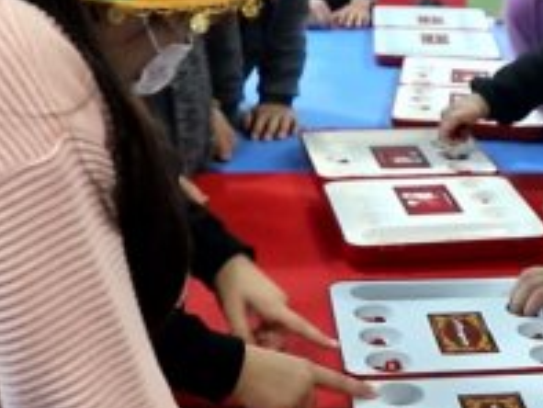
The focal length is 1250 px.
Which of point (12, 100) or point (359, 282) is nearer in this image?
point (12, 100)

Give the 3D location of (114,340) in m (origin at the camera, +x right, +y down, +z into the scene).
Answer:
(-0.07, 0.07, 0.64)

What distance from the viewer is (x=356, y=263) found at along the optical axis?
55.6 inches

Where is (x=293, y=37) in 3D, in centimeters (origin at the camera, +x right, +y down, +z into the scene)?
(4, -28, 215)

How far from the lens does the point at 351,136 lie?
6.10 ft

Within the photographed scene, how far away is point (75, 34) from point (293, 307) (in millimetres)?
671

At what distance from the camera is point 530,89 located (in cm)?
189

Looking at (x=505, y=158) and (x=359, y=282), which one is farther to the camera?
(x=505, y=158)

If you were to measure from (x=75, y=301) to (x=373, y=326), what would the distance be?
0.63m

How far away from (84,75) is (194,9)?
0.11m

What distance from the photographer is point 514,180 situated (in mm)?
1717

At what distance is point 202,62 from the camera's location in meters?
1.70

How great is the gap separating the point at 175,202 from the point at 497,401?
41cm

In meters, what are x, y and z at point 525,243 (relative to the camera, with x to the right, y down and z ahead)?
(0.29, 0.05, 1.41)

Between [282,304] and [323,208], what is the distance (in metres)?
0.40

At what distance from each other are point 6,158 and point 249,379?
0.51m

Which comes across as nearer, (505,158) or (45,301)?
(45,301)

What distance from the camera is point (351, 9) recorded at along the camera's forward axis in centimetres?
298

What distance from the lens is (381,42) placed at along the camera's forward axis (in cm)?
261

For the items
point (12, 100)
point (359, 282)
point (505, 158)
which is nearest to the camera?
point (12, 100)

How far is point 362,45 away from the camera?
2.71 m

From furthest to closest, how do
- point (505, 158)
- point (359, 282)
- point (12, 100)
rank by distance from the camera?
point (505, 158)
point (359, 282)
point (12, 100)

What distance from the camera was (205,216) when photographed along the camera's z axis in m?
1.35
